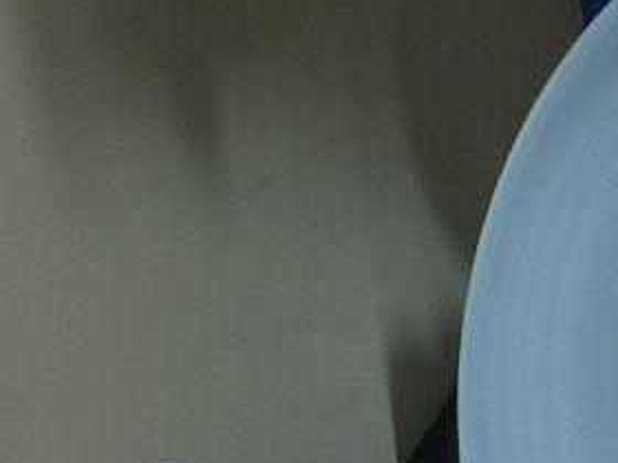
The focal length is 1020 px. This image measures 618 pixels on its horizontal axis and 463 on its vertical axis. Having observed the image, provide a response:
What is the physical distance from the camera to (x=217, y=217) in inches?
9.78

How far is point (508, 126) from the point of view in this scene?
24.1 centimetres

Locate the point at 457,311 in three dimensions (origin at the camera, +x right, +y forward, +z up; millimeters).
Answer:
(37, 258, -20)

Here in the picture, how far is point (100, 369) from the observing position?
0.26 metres

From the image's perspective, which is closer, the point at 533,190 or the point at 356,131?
the point at 533,190

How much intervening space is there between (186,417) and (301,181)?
68mm

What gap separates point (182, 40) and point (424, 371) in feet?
0.34

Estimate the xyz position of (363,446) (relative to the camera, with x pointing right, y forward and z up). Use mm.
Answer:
(14, 271, -55)

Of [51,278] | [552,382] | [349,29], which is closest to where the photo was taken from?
[552,382]

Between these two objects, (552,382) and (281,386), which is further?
(281,386)

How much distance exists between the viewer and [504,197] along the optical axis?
182 mm

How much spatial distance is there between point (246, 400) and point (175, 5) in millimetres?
100

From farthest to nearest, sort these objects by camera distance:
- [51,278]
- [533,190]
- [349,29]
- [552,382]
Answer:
[51,278] > [349,29] > [552,382] > [533,190]

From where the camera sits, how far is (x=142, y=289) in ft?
0.83

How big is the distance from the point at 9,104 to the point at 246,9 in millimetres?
58

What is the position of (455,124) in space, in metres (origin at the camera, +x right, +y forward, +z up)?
(0.035, 0.241, 0.025)

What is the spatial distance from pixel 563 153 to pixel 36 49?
12.0 cm

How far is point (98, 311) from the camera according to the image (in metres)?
0.26

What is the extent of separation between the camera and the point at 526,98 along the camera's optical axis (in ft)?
0.78

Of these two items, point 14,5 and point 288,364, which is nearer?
point 14,5

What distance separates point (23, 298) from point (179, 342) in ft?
0.13

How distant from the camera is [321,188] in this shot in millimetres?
246

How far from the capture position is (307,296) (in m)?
0.26
